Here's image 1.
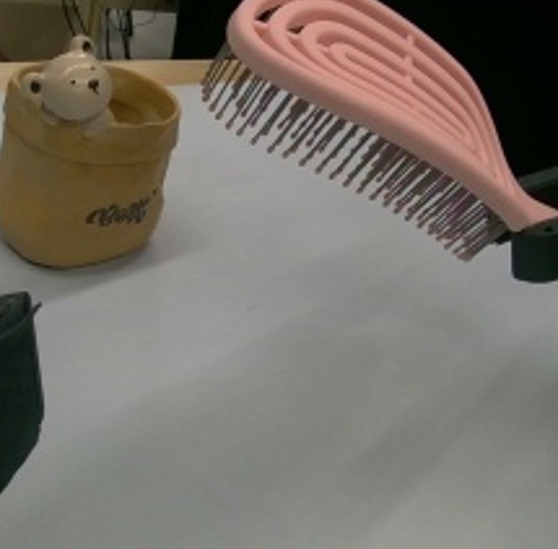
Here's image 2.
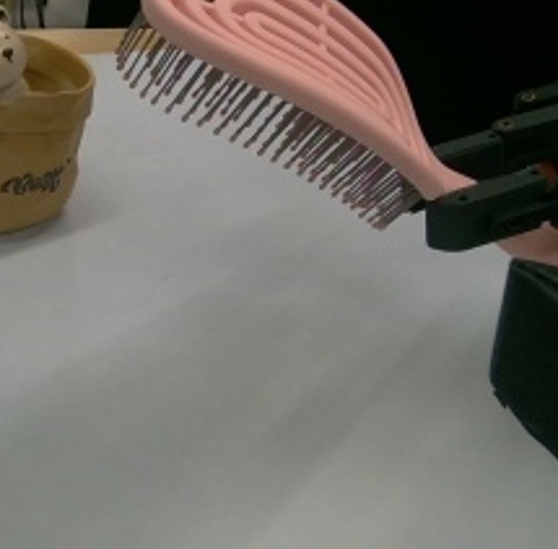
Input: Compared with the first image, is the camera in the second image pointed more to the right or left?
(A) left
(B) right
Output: (B) right
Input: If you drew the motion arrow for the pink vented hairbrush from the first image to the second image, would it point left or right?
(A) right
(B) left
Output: (B) left
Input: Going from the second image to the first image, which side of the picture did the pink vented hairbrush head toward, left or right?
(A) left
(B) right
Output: (B) right
